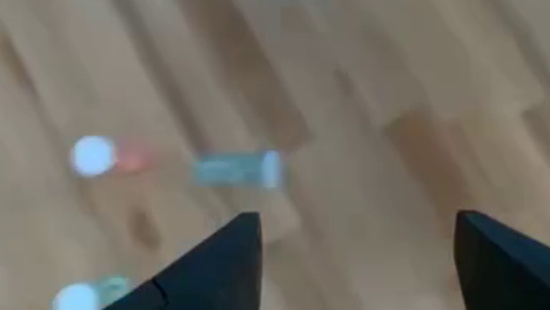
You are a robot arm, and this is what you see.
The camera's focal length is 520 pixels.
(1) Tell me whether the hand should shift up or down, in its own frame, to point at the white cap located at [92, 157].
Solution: down
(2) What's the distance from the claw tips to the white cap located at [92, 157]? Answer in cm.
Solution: 29.0 cm
